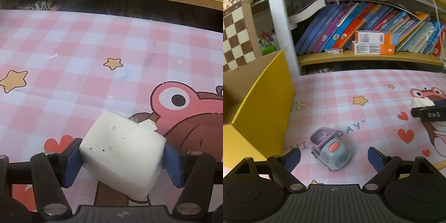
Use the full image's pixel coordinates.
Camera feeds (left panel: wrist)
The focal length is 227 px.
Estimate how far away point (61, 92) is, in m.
0.215
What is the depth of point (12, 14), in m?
0.334
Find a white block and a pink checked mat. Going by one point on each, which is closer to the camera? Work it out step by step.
White block: pixel (125, 156), depth: about 12.7 cm
Pink checked mat: pixel (160, 57), depth: about 25.3 cm
Compare the depths: 12.7 < 25.3
Closer to the camera: white block
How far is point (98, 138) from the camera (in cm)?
13.6
